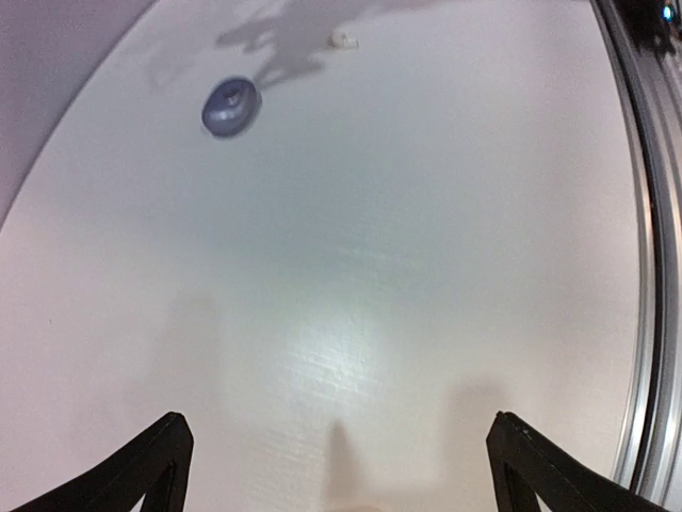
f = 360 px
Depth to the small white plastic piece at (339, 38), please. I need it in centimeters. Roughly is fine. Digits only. 35
